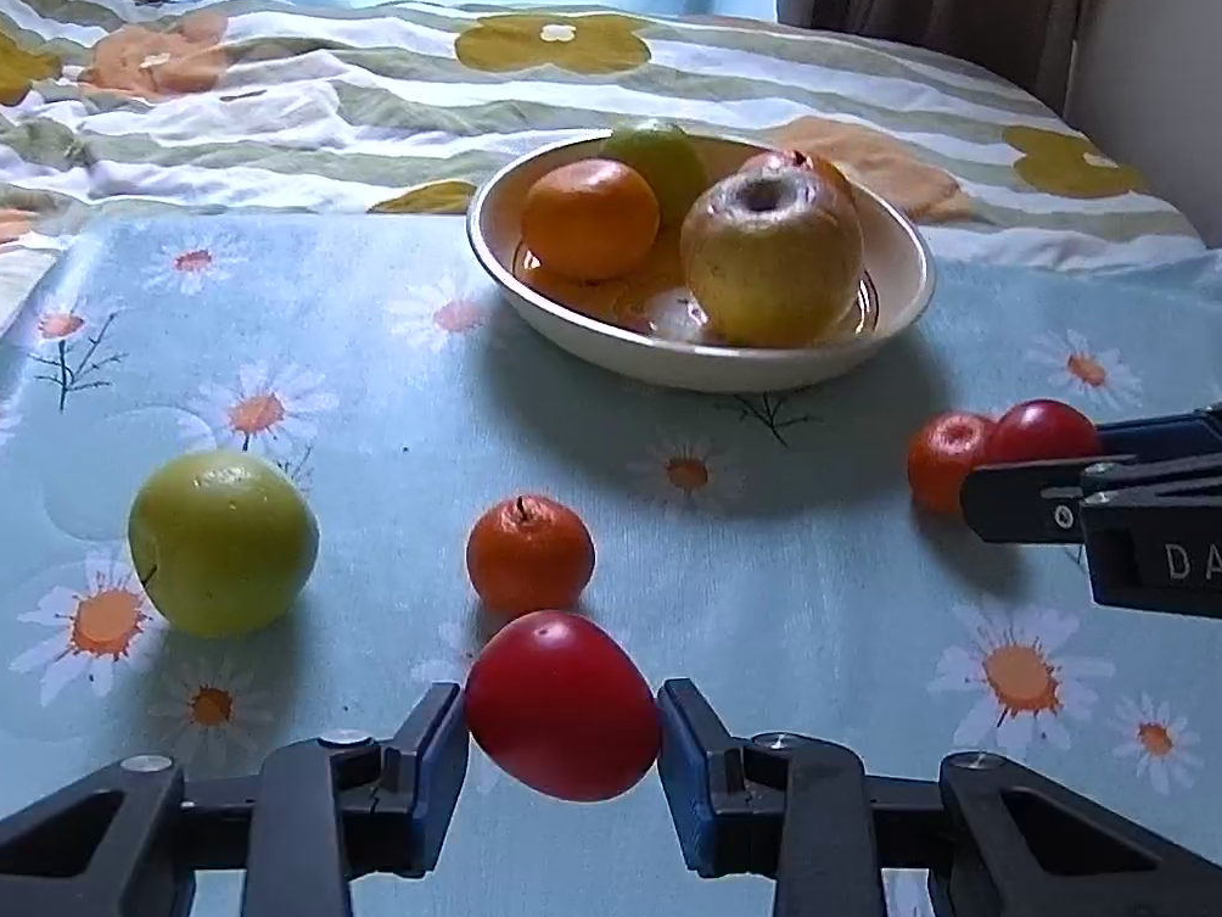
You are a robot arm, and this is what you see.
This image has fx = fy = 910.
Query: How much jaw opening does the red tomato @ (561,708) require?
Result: Approx. 1.3in
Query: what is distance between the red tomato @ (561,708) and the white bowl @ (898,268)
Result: Approx. 12.4in
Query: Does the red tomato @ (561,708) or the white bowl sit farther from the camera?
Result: The white bowl
